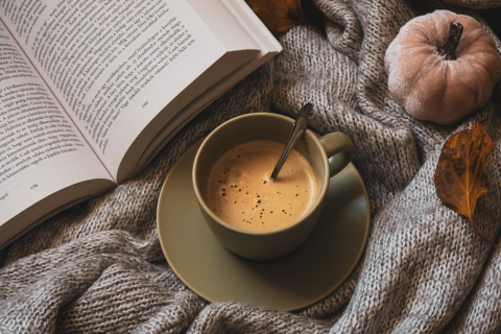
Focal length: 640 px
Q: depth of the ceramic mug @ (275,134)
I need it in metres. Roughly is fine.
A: 0.46 m
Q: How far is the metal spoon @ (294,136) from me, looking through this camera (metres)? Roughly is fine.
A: 0.43 m
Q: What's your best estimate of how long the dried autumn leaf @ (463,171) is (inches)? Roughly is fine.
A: 3 in
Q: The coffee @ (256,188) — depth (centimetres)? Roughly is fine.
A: 45 cm
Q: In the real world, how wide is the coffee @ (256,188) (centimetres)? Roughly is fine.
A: 8 cm
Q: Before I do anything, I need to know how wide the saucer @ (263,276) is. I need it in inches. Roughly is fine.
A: 6 in
